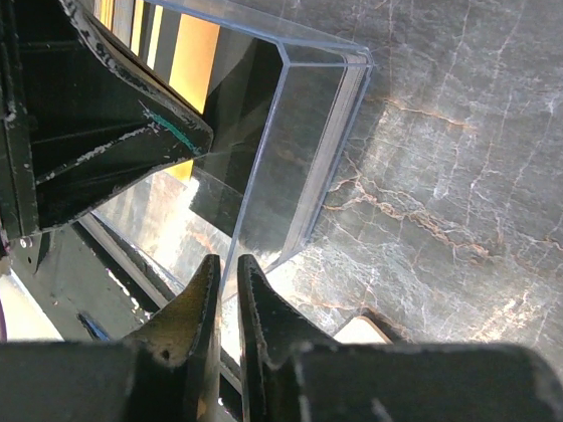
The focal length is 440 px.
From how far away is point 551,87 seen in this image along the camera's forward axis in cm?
13.8

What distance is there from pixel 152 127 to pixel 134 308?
0.606 feet

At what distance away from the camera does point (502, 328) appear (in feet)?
0.54

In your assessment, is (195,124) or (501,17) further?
(195,124)

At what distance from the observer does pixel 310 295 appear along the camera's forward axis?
20.7 centimetres

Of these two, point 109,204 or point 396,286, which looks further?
point 109,204

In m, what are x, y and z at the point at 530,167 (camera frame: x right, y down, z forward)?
(0.078, -0.014, 0.146)

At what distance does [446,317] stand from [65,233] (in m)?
0.27

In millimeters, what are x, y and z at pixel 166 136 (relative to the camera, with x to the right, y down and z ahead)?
(-42, -27, 154)

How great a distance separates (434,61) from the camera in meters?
0.15

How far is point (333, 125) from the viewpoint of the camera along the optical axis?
16.4 cm

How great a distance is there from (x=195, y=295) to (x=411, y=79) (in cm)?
10.9

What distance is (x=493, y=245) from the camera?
0.16 metres

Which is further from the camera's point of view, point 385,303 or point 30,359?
point 385,303

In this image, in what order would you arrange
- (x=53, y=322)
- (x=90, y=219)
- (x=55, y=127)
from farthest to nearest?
(x=53, y=322) > (x=90, y=219) > (x=55, y=127)

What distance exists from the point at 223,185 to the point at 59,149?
0.320 feet

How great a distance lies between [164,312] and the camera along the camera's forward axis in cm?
9.1

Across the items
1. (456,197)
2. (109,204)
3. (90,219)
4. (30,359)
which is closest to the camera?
(30,359)

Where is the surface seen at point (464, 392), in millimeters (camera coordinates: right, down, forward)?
(13, 13, 33)

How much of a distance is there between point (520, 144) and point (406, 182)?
38 mm

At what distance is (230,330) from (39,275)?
0.706ft

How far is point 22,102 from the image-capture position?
9.3 cm

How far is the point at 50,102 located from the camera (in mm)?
114
